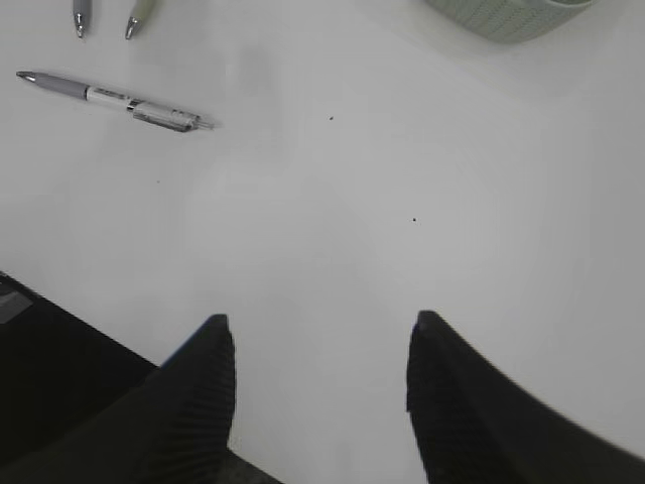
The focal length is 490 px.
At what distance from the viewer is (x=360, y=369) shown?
37.9 centimetres

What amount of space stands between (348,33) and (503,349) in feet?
0.92

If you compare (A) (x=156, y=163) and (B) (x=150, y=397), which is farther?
(A) (x=156, y=163)

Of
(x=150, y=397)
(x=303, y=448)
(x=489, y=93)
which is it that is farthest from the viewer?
(x=489, y=93)

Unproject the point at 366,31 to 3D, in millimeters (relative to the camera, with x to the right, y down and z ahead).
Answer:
(34, -156, 405)

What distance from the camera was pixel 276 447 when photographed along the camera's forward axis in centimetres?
37.0

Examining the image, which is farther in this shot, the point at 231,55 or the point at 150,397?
the point at 231,55

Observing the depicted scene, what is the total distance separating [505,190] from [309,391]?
22.1 centimetres

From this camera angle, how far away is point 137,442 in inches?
2.68

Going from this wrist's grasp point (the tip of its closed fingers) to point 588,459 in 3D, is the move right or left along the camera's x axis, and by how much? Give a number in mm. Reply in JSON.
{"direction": "right", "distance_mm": 35}

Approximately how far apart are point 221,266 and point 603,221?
306mm

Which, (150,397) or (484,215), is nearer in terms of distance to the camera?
(150,397)

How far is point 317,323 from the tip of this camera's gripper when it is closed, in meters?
0.26

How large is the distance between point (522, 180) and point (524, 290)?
88mm

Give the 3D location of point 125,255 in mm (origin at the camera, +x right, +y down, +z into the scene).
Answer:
(-150, 25, 376)

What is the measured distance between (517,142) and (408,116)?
0.09m

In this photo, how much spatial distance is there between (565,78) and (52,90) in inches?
16.07

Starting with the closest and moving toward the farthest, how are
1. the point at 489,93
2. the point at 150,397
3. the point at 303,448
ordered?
the point at 150,397
the point at 303,448
the point at 489,93

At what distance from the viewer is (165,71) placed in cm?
39.1

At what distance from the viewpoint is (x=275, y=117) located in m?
0.39

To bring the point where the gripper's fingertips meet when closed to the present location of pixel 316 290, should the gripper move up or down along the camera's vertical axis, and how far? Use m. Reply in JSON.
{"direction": "down", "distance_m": 0.027}

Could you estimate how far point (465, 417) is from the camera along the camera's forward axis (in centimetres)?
8.2

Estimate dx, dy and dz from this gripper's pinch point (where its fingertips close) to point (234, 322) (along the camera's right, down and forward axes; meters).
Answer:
(-0.067, 0.050, 0.255)

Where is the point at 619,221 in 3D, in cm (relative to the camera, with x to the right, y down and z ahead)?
(23.8, -0.1, 40.2)

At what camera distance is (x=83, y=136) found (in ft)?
1.25

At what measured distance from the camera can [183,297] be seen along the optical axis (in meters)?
0.38

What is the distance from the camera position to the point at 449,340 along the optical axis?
3.97 inches
